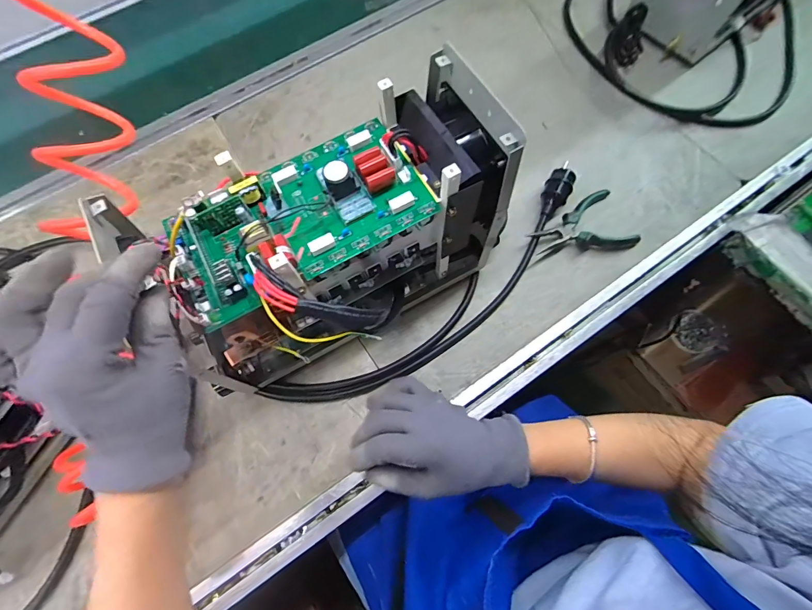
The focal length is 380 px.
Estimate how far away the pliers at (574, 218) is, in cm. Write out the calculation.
Edge pixels: (535, 237), (606, 189)
Actual span across the view ≈ 12.2 cm
Span in the image = sqrt((606 - 535)^2 + (237 - 189)^2) = 86 px
Distance = focal length * actual span / span in the image = 380 * 12.2 / 86 = 53.9 cm
